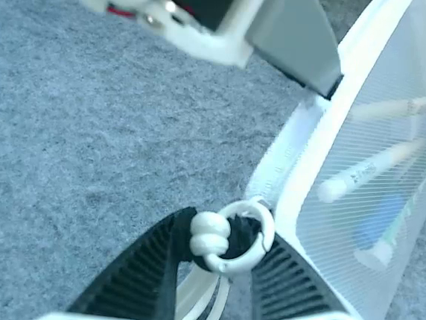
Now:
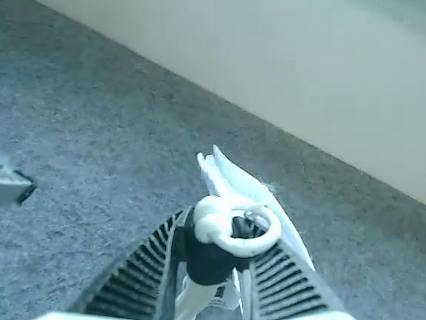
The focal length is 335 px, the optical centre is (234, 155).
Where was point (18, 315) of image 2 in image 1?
[138, 204]
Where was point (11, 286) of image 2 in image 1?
[130, 173]
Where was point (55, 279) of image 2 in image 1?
[175, 168]
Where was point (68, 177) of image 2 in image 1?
[179, 58]
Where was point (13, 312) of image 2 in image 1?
[133, 201]
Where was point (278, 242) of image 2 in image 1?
on the gripper
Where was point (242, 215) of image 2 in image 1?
moved
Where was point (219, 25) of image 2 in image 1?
out of view
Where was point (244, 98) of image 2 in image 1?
out of view
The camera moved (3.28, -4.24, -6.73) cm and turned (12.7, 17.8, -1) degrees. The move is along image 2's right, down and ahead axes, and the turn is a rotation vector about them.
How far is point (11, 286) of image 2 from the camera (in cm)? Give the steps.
Match in image 1: (130, 173)
Lens distortion: small
Without the rotation = (130, 173) rotated by (-12.7, -17.8, 1) degrees = (-10, 257)
Shift in y = 257 − 286 = -29 px
Pixels from centre = 257 − 155 = 102 px
Depth = (focal length × move down − pixels from centre × move ahead) ÷ shift = (335 × (-4.24) − 102 × (-6.73)) ÷ (-29) = (-1420.4 − (-686.46)) ÷ (-29) = -733.94 ÷ (-29) = 25.3 cm
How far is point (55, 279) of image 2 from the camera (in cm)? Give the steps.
Match in image 1: (175, 168)
Lens distortion: small
Without the rotation = (175, 168) rotated by (-12.7, -17.8, 1) degrees = (51, 249)
Shift in y = 249 − 279 = -30 px
Pixels from centre = 249 − 155 = 94 px
Depth = (focal length × move down − pixels from centre × move ahead) ÷ shift = (335 × (-4.24) − 94 × (-6.73)) ÷ (-30) = (-1420.4 − (-632.62)) ÷ (-30) = -787.78 ÷ (-30) = 26.3 cm
